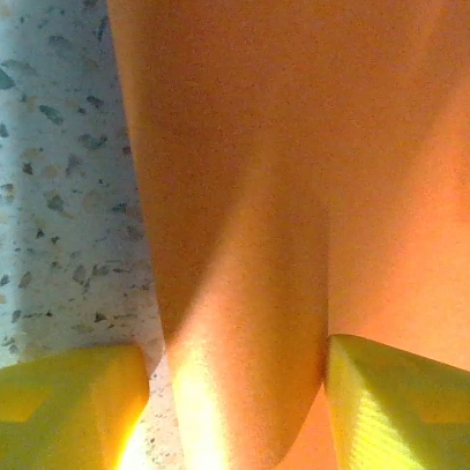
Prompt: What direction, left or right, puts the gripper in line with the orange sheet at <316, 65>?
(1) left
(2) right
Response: 2

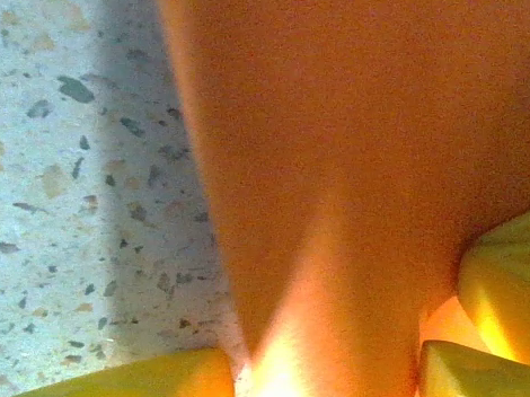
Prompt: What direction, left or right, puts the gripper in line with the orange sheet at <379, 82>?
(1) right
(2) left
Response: 1

